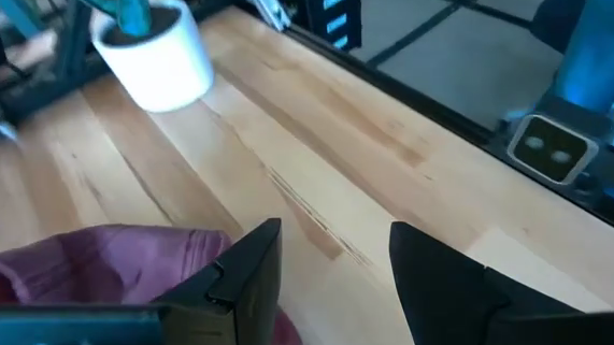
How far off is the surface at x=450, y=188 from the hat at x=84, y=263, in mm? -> I'd say 261 millimeters.
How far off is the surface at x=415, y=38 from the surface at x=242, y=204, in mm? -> I'd say 1739 millimeters.
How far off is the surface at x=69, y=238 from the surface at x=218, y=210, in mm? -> I'd say 102 millimeters.
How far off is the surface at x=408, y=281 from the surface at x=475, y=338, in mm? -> I'd say 29 millimeters.
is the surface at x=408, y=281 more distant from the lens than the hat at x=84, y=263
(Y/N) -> N.
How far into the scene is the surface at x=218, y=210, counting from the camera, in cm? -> The camera is 28.2 centimeters from the surface at x=218, y=210.
